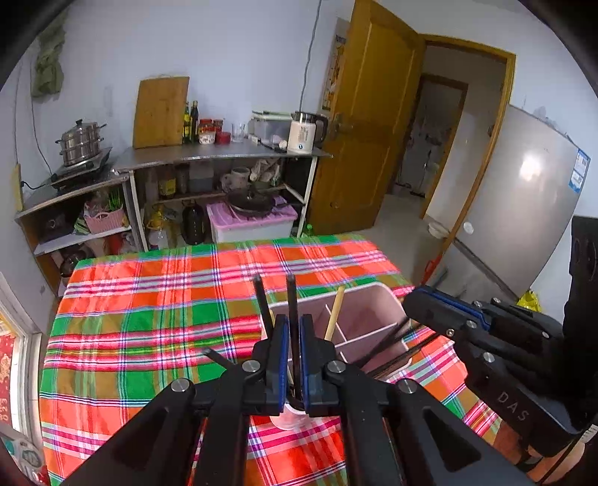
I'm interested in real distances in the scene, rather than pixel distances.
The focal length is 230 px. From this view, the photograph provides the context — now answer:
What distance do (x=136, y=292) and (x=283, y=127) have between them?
4.121 ft

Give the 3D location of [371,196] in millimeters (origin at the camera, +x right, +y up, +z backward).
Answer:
(652, 569, -1868)

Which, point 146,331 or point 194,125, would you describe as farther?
point 194,125

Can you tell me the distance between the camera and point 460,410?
0.243 metres

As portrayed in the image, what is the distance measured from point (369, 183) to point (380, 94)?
2.478 ft

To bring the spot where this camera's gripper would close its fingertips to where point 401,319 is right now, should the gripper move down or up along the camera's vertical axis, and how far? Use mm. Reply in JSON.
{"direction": "down", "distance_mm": 28}

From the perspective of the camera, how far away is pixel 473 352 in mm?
80

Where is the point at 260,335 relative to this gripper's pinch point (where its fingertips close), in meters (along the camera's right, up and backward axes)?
(-0.051, -0.071, -0.185)

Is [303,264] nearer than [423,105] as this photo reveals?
Yes

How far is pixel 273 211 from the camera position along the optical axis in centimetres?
140.1

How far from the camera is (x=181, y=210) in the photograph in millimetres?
1391

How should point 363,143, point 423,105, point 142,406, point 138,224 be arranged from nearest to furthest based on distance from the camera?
1. point 142,406
2. point 138,224
3. point 363,143
4. point 423,105

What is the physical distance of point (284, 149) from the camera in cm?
118.6

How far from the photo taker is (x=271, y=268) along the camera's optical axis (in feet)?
1.468

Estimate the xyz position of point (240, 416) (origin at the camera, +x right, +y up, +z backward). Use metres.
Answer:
(-0.017, -0.047, -0.056)

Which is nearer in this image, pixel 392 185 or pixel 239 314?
pixel 239 314

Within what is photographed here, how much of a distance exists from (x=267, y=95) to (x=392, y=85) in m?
0.908

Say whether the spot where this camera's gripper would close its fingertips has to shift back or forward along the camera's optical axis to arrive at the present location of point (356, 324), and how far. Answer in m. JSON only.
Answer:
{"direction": "forward", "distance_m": 0.142}

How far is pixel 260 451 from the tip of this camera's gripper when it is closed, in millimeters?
201

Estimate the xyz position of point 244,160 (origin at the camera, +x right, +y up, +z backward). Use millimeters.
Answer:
(-349, 676, -1415)

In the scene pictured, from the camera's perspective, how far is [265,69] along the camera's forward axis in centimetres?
109.4

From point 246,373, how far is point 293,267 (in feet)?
1.273

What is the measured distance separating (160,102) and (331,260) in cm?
130.8

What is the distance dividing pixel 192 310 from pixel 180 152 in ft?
3.283

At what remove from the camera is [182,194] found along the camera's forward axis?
1268 millimetres

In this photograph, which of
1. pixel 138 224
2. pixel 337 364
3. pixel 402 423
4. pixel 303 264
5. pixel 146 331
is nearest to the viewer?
pixel 402 423

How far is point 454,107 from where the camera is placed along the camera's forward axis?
1994mm
